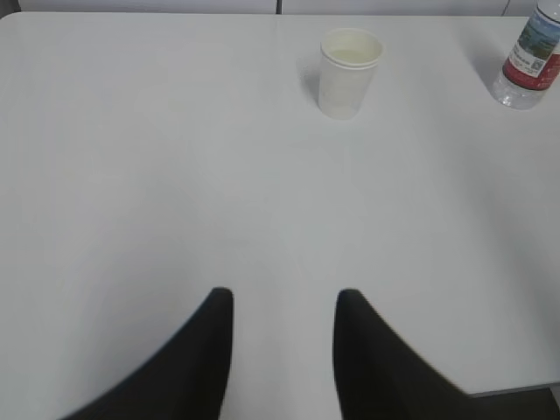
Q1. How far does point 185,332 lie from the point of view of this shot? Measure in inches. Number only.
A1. 3.7

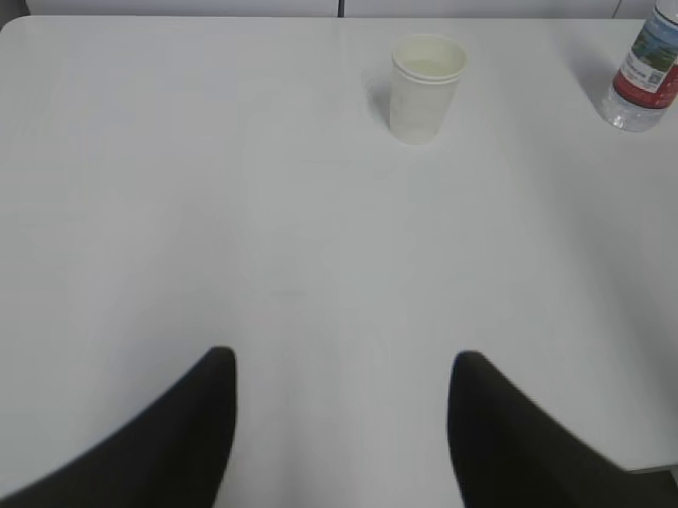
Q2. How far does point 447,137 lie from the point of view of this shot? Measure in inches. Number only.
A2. 21.2

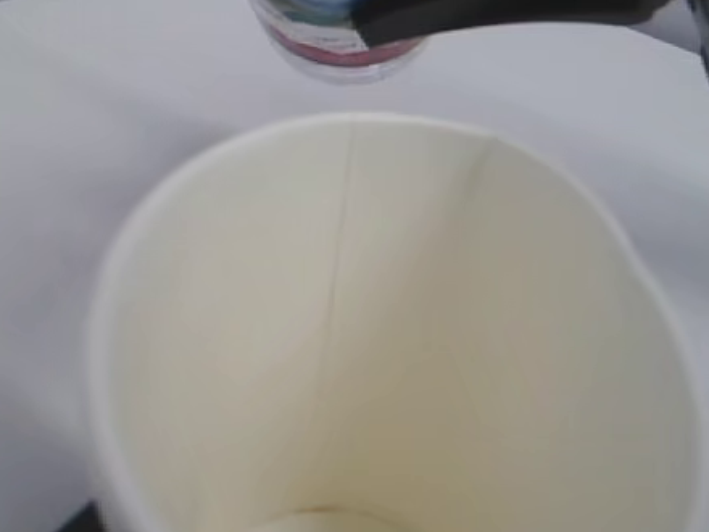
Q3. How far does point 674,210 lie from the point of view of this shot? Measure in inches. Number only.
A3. 15.2

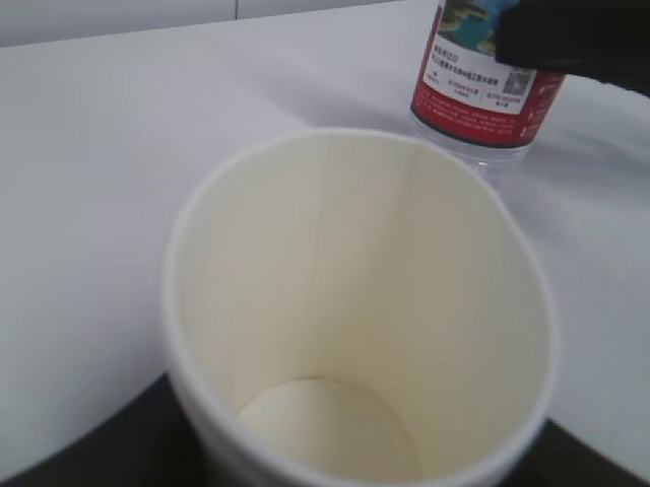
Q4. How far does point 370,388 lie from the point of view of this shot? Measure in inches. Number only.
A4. 5.9

